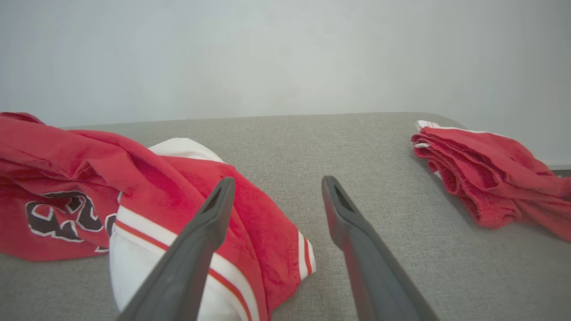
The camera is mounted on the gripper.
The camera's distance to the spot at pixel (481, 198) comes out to 18.9 cm.
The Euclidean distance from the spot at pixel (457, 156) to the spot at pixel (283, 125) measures 25.2 cm.
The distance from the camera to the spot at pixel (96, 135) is 19.8 cm.
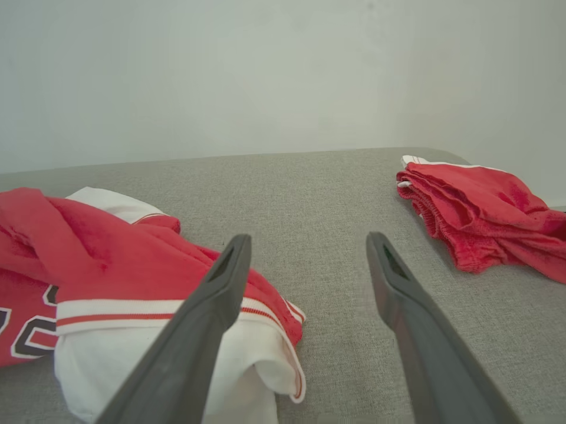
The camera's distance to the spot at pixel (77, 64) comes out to 55.6 cm.
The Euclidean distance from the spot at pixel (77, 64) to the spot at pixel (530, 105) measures 92.9 cm.
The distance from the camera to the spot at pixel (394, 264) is 8.7 cm.
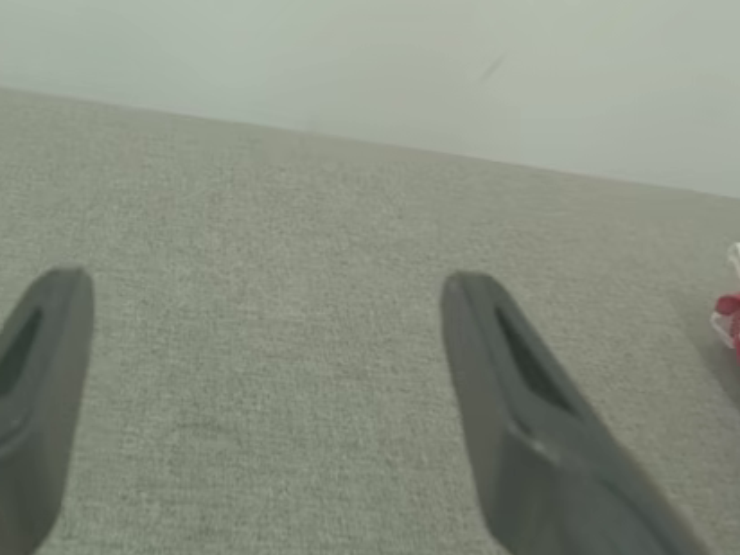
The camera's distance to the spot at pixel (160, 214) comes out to 33.4 cm.
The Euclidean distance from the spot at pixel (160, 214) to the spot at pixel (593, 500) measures 28.0 cm.
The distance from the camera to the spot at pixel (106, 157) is 37.0 cm.
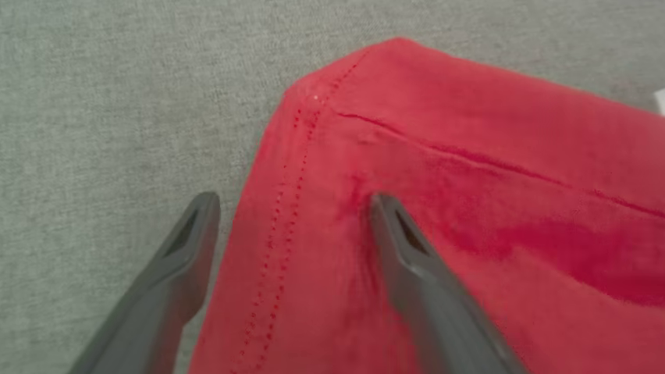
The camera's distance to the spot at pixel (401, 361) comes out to 10.0 cm.
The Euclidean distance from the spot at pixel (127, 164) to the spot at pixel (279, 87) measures 5.4 cm.
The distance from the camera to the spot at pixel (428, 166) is 12.3 cm.
